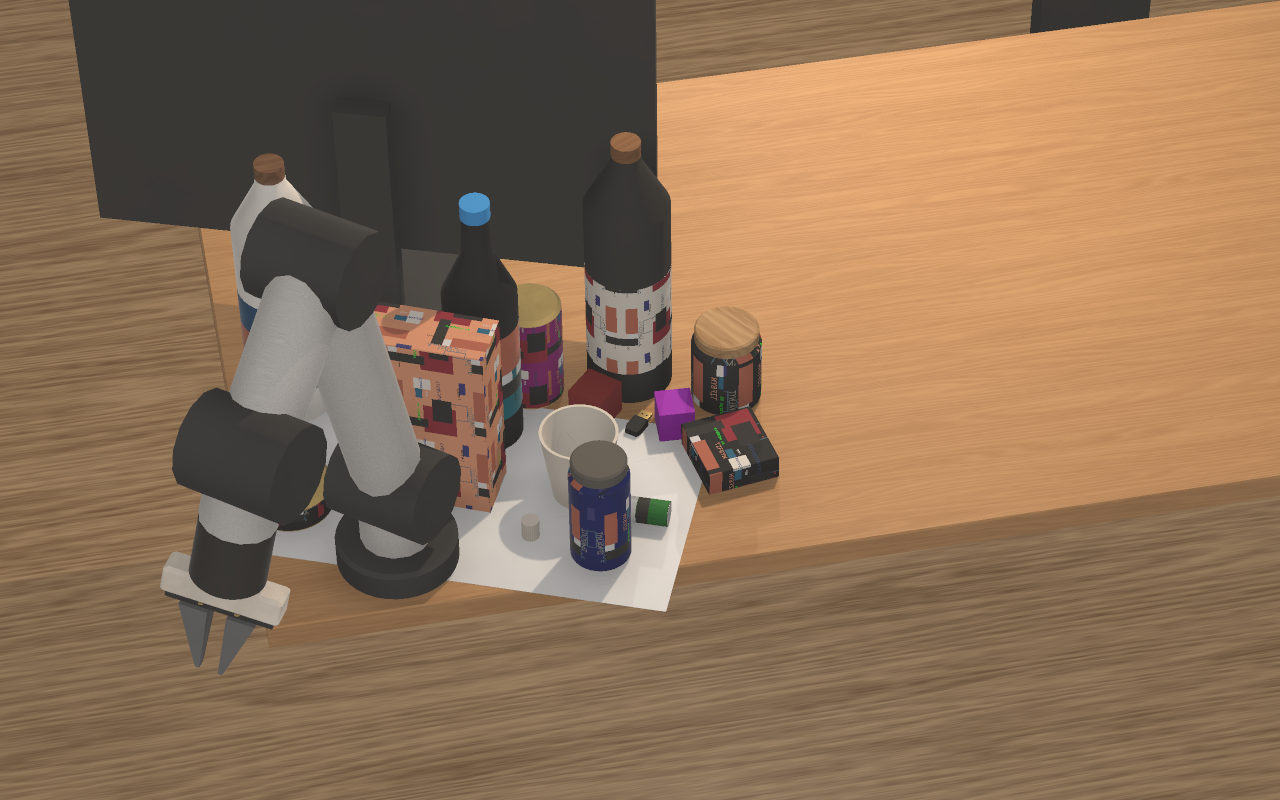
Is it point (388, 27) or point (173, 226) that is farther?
point (173, 226)

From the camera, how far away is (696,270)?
3.97m

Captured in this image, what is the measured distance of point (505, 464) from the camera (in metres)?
3.74

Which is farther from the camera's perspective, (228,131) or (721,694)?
(721,694)

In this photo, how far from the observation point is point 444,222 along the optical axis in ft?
12.60

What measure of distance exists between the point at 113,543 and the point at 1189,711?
140.6 cm

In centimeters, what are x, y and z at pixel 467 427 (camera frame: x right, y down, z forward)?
(-16.8, 2.7, 363.5)

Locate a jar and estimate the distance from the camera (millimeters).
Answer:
[599, 506], 3580 millimeters

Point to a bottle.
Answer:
[628, 273]

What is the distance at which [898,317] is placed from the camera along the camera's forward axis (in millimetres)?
3914

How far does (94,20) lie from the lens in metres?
3.73

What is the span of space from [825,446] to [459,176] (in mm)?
463

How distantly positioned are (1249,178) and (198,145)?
1148 mm

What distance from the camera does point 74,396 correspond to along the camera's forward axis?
16.624 ft

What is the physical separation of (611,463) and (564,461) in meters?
0.09

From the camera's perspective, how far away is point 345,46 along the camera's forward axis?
3.70 meters

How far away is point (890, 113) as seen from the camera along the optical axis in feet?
13.65

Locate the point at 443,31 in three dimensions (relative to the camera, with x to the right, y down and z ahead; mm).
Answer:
(-194, -363, 3668)
